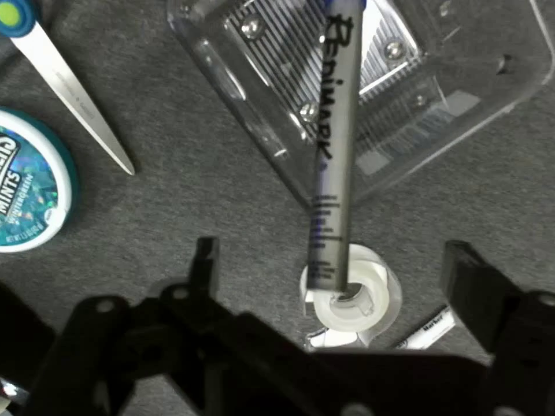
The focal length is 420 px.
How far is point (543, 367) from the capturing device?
8.6cm

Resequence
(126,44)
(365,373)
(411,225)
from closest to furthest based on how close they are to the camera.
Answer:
(365,373) < (126,44) < (411,225)

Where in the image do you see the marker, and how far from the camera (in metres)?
(333,144), 0.151 metres

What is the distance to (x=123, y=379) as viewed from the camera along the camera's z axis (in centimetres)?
10.3

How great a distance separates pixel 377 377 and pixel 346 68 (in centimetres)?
10.8

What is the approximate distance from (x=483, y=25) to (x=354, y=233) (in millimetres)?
127

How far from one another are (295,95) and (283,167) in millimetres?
39

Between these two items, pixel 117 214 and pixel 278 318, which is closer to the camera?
pixel 117 214

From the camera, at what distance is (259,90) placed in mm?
218

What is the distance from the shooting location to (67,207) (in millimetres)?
214

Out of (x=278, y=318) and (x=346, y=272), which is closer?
(x=346, y=272)

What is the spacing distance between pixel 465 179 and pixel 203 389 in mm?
206

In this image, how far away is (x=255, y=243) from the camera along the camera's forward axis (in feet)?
0.824

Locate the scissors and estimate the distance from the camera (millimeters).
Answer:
(75, 99), 207 millimeters

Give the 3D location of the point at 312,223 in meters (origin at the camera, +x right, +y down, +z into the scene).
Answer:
(0.012, 0.006, 0.151)

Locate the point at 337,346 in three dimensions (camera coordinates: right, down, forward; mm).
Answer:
(39, 89, 275)

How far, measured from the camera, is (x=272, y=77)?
0.216m

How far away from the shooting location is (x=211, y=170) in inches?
9.15

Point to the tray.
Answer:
[400, 136]

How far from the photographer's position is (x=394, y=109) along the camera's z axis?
229 millimetres
